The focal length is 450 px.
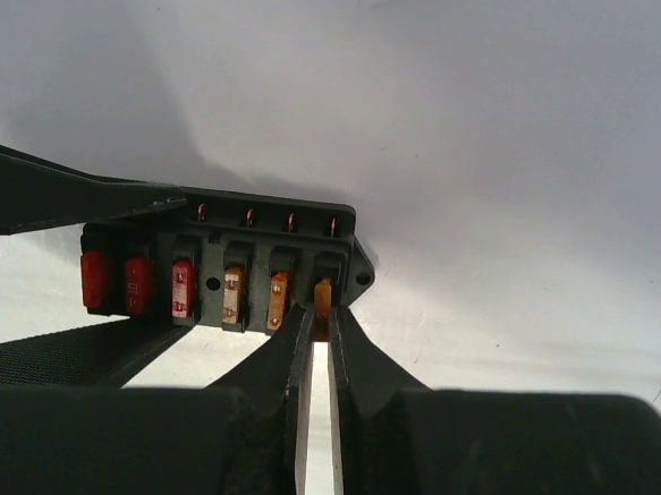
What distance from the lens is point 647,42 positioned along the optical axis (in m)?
0.144

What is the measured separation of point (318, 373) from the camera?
0.196 m

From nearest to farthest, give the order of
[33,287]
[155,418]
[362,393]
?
1. [155,418]
2. [362,393]
3. [33,287]

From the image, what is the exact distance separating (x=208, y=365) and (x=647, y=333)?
0.618 ft

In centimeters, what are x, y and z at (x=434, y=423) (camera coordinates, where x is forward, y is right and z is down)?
(3.3, 0.8, 1.3)

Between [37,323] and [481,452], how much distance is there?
0.735ft

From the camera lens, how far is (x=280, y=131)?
0.162 meters

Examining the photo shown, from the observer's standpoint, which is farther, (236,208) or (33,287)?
(33,287)

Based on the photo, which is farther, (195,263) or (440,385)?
(440,385)

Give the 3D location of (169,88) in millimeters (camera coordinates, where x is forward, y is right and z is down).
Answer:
(160, -57, -57)

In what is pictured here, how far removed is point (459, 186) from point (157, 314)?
0.123 metres

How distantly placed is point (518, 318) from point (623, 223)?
0.052 metres

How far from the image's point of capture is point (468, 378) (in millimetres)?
193

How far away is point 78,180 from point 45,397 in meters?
0.103

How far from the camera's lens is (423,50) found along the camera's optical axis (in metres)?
0.150

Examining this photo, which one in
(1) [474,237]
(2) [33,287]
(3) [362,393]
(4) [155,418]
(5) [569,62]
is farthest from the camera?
(2) [33,287]

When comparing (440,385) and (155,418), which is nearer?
(155,418)

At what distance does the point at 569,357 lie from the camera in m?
0.187

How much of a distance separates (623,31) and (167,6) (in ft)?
0.490

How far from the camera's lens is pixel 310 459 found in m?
0.215

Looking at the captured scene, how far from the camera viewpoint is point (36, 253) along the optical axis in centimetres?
18.8

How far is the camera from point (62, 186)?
113 mm

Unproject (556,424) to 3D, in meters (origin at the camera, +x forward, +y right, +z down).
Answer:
(0.031, 0.016, 0.013)
